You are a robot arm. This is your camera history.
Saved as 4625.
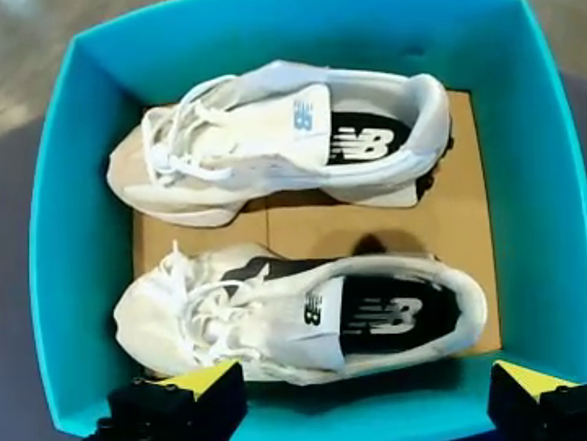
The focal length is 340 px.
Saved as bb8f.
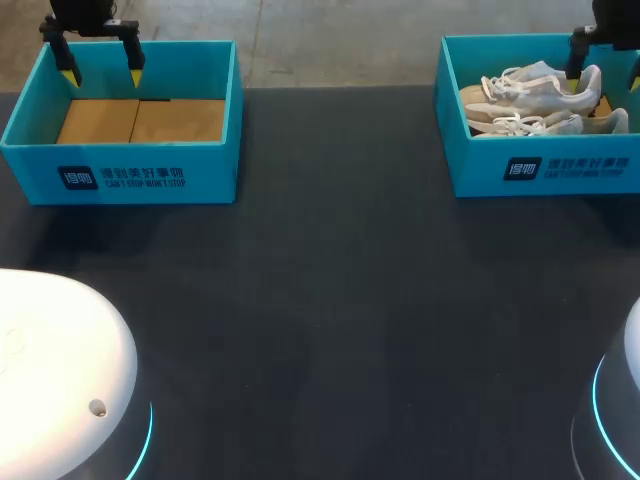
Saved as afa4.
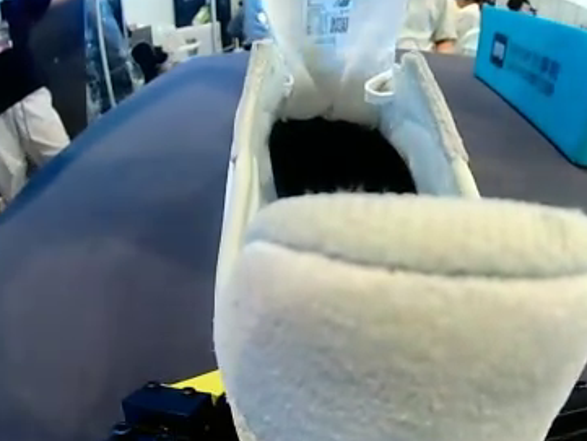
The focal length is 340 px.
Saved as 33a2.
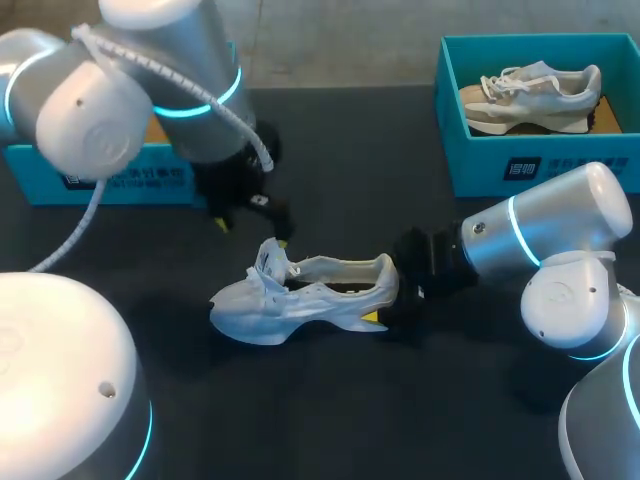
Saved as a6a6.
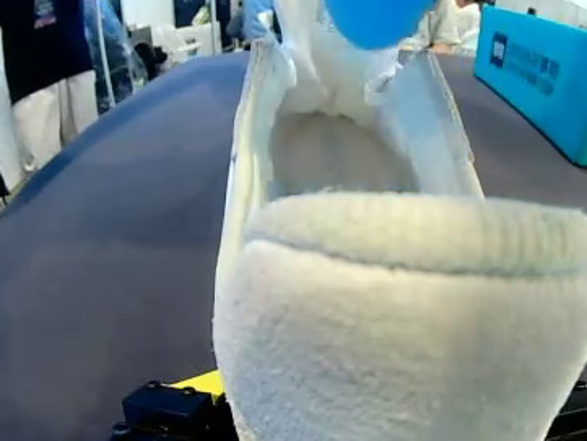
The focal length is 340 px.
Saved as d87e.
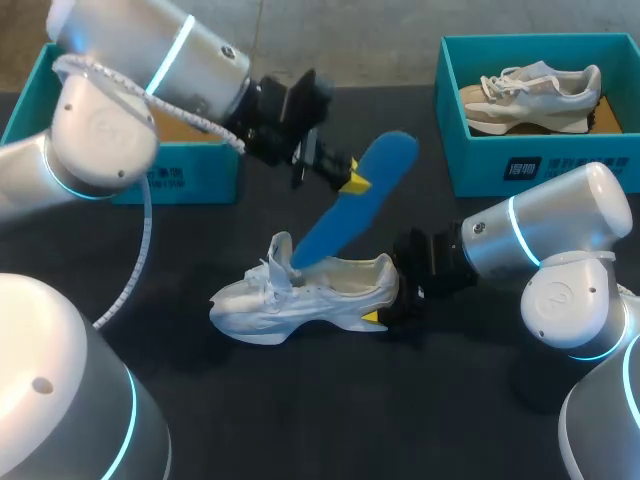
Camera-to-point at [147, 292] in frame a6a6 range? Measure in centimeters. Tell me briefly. Looks like 18.6 centimetres.
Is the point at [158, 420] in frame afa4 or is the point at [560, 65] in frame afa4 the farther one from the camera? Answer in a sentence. My answer is the point at [560, 65] in frame afa4.
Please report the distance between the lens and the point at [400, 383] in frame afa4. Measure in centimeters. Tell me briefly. 4.3 centimetres or so.
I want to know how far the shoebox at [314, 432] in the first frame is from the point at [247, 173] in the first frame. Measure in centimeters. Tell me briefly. Around 15.9 centimetres.
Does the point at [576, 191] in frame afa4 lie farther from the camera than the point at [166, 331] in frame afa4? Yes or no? Yes.
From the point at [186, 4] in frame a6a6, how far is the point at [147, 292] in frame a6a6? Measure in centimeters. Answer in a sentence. I'd say 506.9 centimetres.
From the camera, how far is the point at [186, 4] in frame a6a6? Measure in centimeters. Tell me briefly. 394.5 centimetres or so.
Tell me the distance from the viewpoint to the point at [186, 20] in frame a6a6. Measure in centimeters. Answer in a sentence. That's 407.5 centimetres.
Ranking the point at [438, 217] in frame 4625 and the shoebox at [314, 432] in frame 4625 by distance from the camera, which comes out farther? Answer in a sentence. It's the point at [438, 217] in frame 4625.
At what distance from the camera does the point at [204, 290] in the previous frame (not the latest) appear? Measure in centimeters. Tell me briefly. Around 18.3 centimetres.
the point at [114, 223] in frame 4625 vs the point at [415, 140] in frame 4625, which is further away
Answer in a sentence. That would be the point at [114, 223] in frame 4625.
